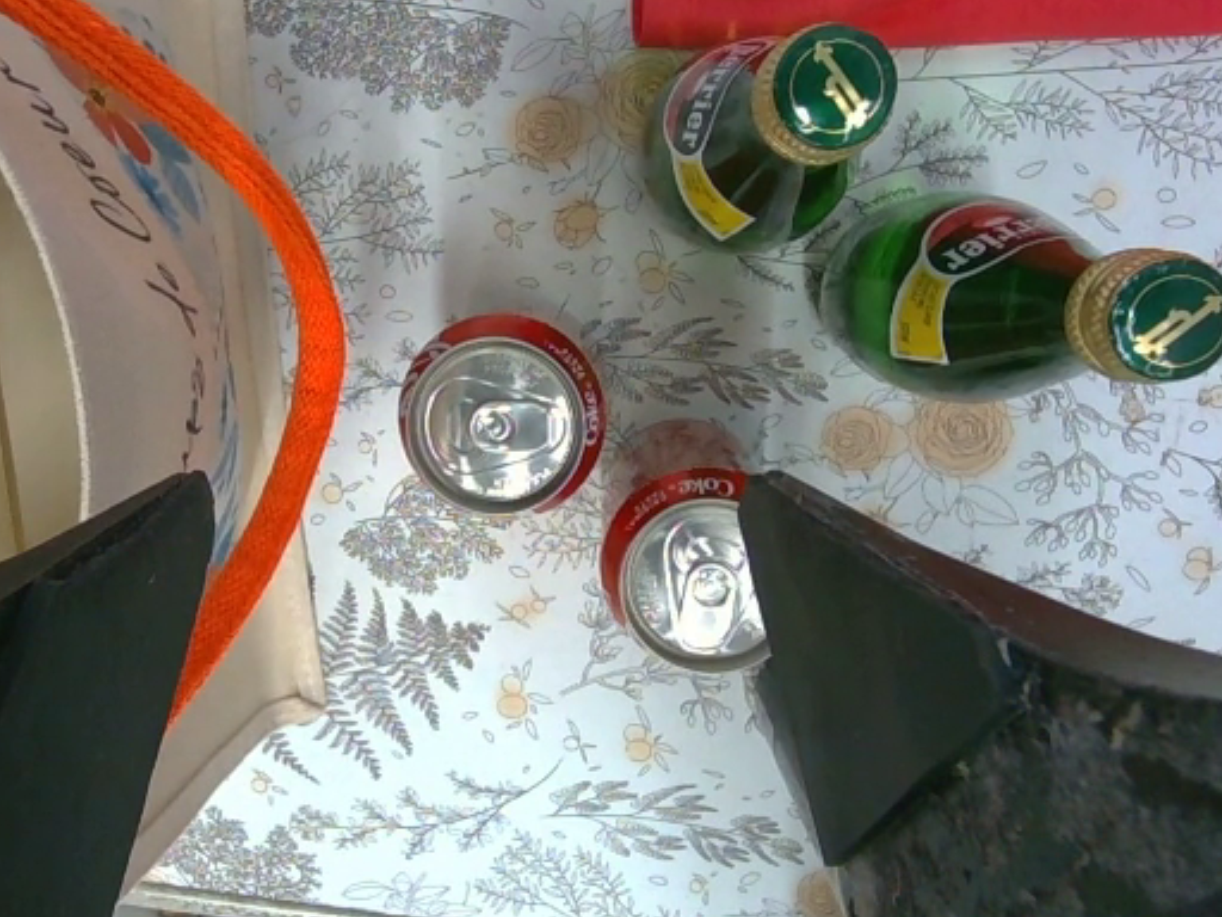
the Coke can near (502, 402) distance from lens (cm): 28
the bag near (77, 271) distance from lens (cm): 17
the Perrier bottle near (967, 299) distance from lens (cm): 25
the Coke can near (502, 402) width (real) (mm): 62
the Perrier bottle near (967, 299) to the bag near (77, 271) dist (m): 0.22
